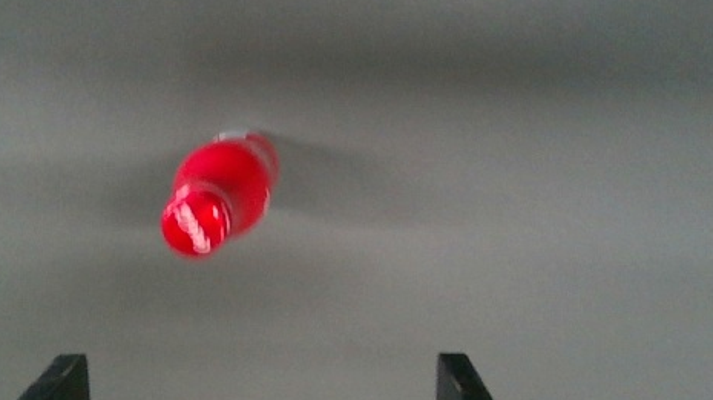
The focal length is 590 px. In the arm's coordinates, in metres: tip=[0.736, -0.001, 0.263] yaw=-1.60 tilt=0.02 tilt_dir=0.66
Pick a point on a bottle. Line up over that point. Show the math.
Bottle: at (223, 184)
Going straight down, the gripper lands at: (287, 194)
Offset right in the image ≈ -0.025 m
Offset up in the image ≈ 0.029 m
Image right, in the arm's axes = (cos(yaw), sin(yaw)) = (cos(-1.60), sin(-1.60)) = (-0.029, -1.000)
Image up, in the arm's axes = (-sin(yaw), cos(yaw)) = (1.000, -0.029)
Move = offset right * image right + offset up * image up = -0.025 * (-0.029, -1.000) + 0.029 * (1.000, -0.029) = (0.030, 0.024) m
Target = tip + move = (0.736, -0.001) + (0.030, 0.024) = (0.766, 0.023) m
Distance to move = sqrt(0.030^2 + 0.024^2) = 0.038 m
Lined up to begin with (within 0.02 m)? 0.038 >= 0.02, so no
